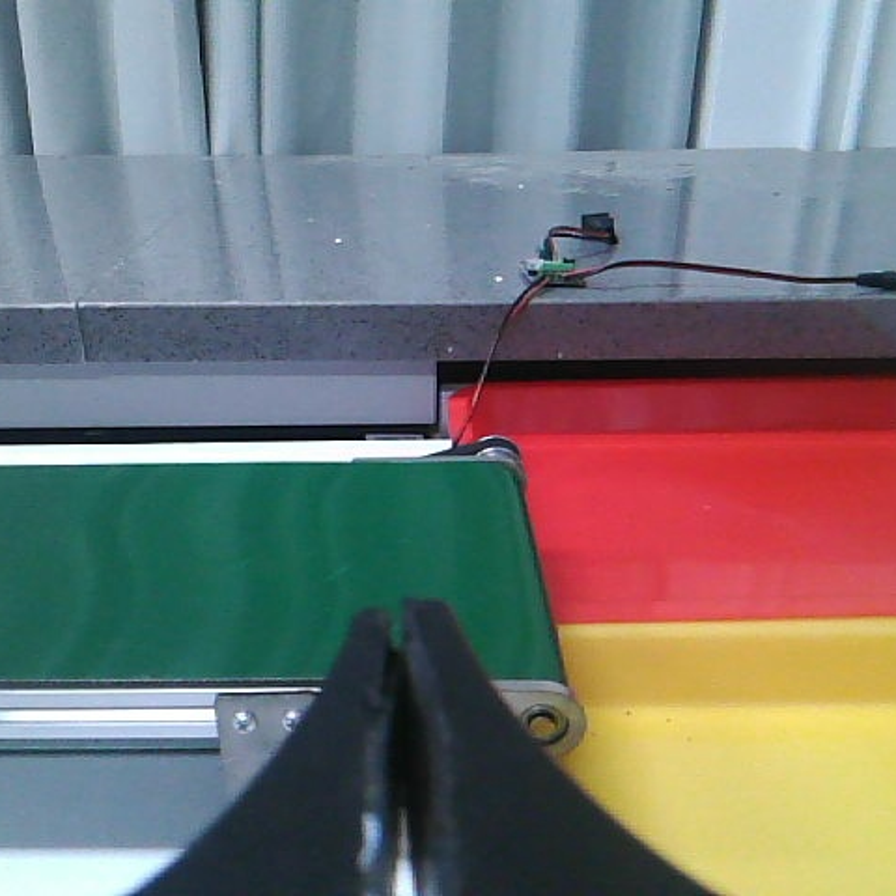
Lining the jaws up with the yellow plastic tray located at column 805, row 755 requires a translation of 15 centimeters right and 17 centimeters down.
The separation between the fingertips and the red plastic tray located at column 689, row 499 measures 44 centimeters.
Counting only the direction the gripper points, the yellow plastic tray located at column 805, row 755 is ahead of the jaw tips by 18 centimeters.
